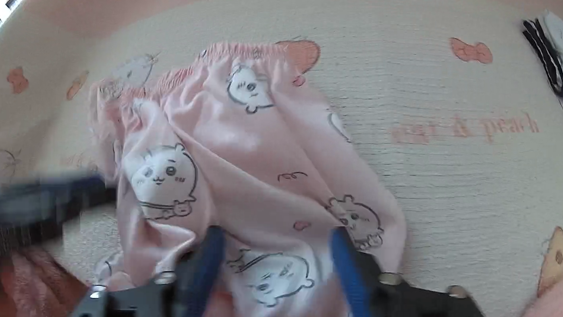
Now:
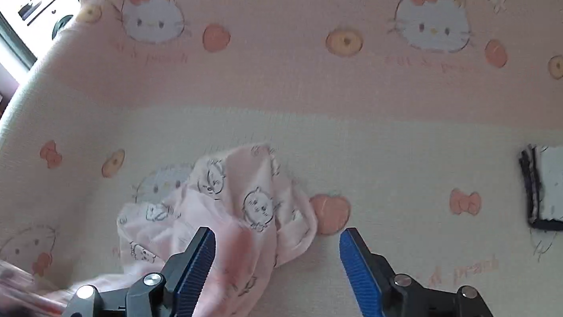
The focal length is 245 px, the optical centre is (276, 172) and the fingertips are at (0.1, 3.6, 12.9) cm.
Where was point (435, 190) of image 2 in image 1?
[430, 36]
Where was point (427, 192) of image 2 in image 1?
[417, 36]
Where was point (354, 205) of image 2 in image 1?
[325, 46]
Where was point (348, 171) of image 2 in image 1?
[315, 20]
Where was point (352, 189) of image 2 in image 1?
[320, 34]
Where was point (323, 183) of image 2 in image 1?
[286, 32]
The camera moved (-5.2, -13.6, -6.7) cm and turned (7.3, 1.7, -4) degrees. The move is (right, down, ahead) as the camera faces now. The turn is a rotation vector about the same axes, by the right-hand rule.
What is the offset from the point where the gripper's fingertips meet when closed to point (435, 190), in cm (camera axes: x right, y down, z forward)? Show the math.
Same point in image 1: (430, 36)
Lens distortion: too large to triangulate
Depth ≈ 28.6 cm
Right of the camera ≈ 22.1 cm
Down from the camera ≈ 2.5 cm
Offset = (right, down, depth) - fingertips = (22.1, 2.5, 28.6) - (0.1, 3.6, 12.9) = (22.0, -1.1, 15.7) cm
Would the fingertips close on that exact spot? no
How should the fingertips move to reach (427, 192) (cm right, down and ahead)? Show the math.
Same point in image 1: (417, 36)
Lens distortion: too large to triangulate
Depth ≈ 28.8 cm
Right of the camera ≈ 20.6 cm
Down from the camera ≈ 2.6 cm
Offset = (right, down, depth) - fingertips = (20.6, 2.6, 28.8) - (0.1, 3.6, 12.9) = (20.5, -1.0, 15.9) cm
Would the fingertips close on that exact spot? no
